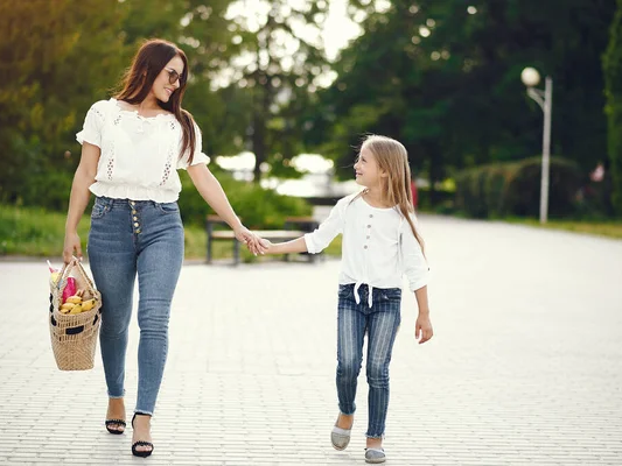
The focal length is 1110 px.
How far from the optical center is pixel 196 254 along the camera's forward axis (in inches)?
728

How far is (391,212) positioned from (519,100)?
45311 millimetres

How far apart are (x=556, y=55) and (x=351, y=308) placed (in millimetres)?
41522

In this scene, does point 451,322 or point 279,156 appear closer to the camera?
point 451,322

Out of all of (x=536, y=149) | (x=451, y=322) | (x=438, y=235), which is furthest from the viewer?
(x=536, y=149)

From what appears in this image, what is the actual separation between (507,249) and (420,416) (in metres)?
17.4

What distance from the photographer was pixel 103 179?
5.01 metres

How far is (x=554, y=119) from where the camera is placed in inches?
1837

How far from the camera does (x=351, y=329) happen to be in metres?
5.13

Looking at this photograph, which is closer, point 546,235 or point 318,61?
point 546,235

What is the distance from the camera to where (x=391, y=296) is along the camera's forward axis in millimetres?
5126

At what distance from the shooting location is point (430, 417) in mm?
6190

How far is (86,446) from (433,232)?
26.6m

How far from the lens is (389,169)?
5161 millimetres

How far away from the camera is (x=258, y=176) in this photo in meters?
54.7

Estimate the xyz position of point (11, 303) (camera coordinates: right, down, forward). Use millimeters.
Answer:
(-2990, 704, 11071)

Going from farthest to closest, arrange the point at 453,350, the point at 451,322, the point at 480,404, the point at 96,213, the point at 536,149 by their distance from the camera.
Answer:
the point at 536,149
the point at 451,322
the point at 453,350
the point at 480,404
the point at 96,213

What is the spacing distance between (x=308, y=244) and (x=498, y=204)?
36.8 meters

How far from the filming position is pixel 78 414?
593cm

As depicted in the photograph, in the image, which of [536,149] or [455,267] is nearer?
[455,267]

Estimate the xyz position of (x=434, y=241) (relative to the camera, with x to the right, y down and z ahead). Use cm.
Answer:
(293, 21, 2626)

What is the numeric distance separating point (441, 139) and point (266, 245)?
4848cm

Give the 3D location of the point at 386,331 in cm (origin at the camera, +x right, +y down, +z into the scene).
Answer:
(35, 46, 511)
